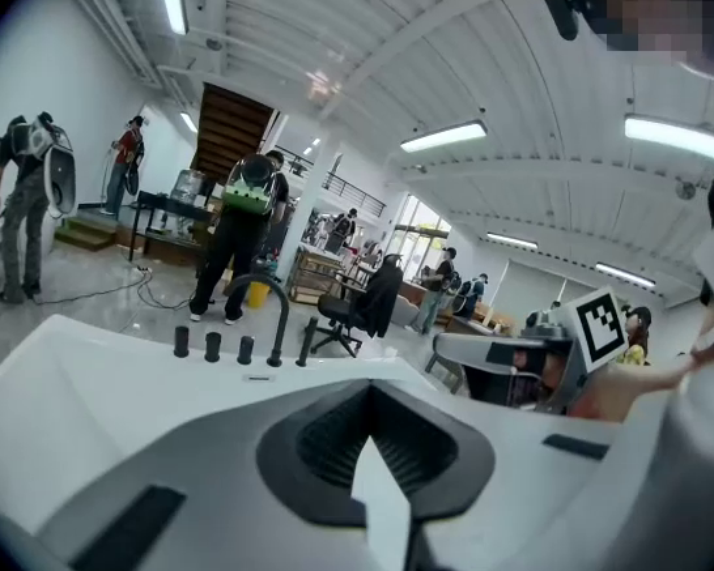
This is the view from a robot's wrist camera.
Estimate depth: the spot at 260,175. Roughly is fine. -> 104 centimeters
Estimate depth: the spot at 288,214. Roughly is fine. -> 285 centimeters
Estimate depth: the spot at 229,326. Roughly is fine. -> 144 centimeters
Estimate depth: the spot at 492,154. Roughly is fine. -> 176 centimeters
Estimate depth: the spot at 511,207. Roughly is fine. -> 258 centimeters
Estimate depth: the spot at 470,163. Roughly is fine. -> 208 centimeters
